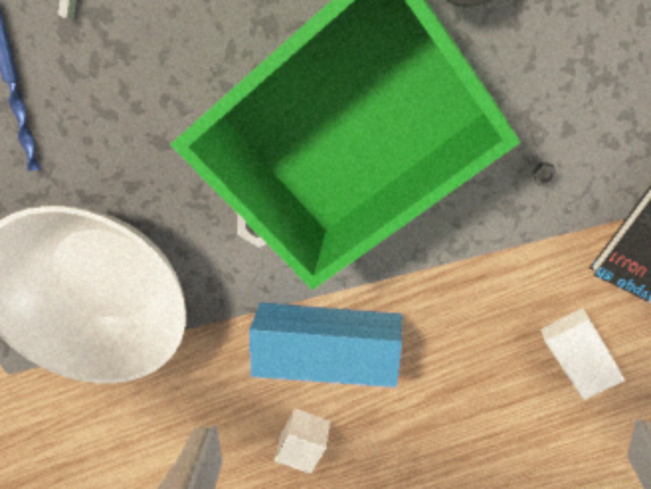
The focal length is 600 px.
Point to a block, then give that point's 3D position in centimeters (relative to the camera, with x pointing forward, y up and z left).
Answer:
[325,345], at (38.8, -6.6, -0.2)

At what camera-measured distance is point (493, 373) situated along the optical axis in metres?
0.426

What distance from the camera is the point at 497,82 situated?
0.338 metres

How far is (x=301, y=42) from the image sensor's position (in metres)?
0.280

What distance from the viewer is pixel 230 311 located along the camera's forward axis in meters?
0.427

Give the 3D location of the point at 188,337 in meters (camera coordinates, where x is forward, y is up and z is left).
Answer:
(0.442, -0.067, 0.095)

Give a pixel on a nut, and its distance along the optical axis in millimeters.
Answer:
(547, 181), 354 millimeters

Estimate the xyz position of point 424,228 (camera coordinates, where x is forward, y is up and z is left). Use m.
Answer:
(0.382, 0.010, -0.065)

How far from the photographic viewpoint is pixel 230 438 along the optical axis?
0.481 meters

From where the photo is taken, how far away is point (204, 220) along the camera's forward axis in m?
0.399

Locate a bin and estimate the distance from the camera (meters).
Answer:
(349, 127), 0.358 meters

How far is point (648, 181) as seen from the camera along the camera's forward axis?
0.350 meters

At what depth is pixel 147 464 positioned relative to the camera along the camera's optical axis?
0.503 m
